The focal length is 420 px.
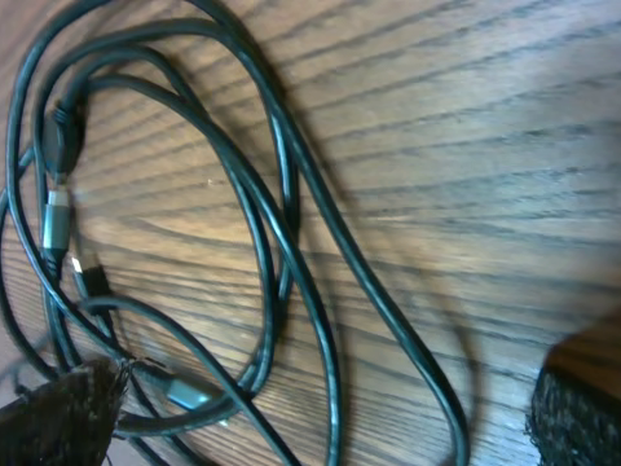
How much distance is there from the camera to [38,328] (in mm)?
274

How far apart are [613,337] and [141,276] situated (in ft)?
0.566

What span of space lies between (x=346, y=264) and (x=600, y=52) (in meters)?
0.077

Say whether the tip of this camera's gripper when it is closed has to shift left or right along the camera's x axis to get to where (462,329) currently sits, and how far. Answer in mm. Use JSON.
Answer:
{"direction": "right", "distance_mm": 34}

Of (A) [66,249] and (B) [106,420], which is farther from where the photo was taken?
(A) [66,249]

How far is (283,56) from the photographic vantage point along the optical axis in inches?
4.73

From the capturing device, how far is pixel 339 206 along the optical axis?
0.391 ft

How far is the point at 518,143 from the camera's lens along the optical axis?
8.8cm

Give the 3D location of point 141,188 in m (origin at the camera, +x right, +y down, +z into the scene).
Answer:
(-0.069, -0.018, 0.174)

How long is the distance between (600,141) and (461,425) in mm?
75

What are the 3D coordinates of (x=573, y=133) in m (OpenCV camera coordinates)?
(0.054, -0.020, 0.082)

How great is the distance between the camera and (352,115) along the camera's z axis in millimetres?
111

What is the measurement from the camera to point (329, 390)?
12.8cm

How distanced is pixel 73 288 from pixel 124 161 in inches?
3.74

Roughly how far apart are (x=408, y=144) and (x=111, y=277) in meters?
0.161

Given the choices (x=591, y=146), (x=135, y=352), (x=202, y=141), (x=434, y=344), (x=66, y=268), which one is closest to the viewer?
(x=591, y=146)

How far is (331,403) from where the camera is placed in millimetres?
128

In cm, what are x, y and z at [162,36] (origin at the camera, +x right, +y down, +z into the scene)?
(-5.2, -6.9, 14.8)

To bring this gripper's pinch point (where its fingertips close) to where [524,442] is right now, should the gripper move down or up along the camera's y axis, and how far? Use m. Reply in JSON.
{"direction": "down", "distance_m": 0.018}

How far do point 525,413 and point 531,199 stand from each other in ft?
0.173

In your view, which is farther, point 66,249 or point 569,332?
point 66,249

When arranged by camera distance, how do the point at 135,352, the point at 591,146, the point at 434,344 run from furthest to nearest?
the point at 135,352
the point at 434,344
the point at 591,146

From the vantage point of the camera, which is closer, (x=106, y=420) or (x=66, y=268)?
(x=106, y=420)

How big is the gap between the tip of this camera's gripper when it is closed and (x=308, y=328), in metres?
0.041

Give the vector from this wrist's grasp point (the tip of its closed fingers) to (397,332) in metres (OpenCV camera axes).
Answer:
(0.018, -0.009, 0.014)

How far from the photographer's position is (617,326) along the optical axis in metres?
0.084

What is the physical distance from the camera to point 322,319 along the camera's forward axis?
4.83 inches
